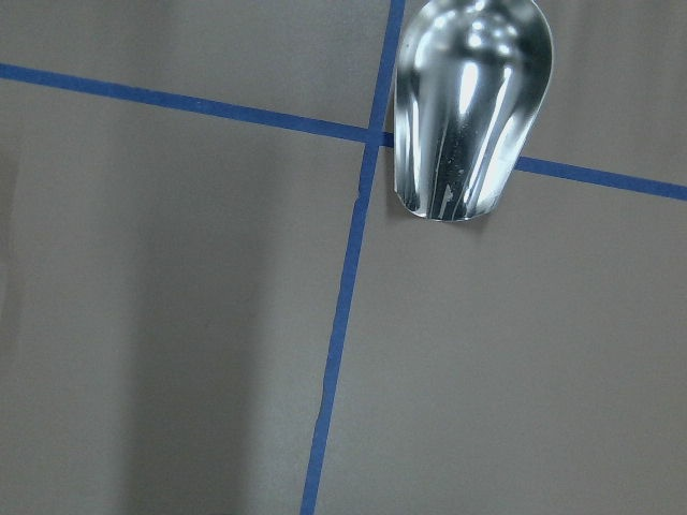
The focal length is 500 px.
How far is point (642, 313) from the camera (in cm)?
35.5
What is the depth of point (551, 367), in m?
0.35
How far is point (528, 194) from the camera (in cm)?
34.9
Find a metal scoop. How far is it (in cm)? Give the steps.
Pixel: (473, 102)
Edges: (394, 111), (538, 111)
Size in pixels = 538 - 394 = 144 px
Actual size ~ 9.0 cm
Distance = focal length * actual size / size in pixels = 500 * 9.0 / 144 = 31.2 cm
